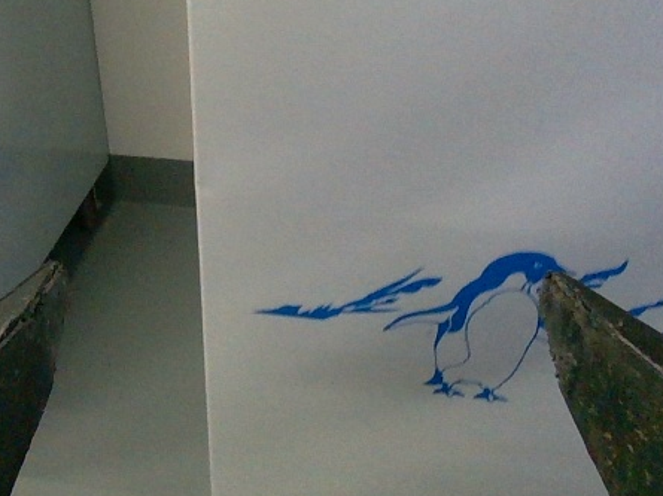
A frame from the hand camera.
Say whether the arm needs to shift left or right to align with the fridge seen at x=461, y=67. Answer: Right
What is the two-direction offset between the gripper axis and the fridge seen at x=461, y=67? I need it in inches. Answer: 3.6 inches right / 1.2 inches down
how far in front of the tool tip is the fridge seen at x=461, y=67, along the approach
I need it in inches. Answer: About 7.5 inches
